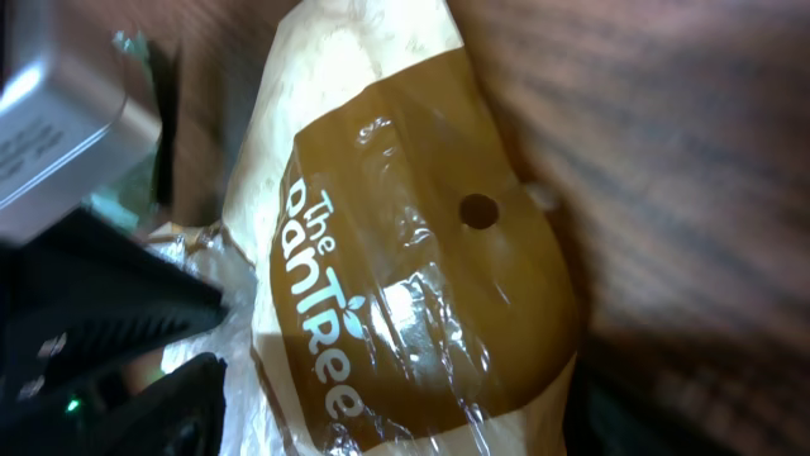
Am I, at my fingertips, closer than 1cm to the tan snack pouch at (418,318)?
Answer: no
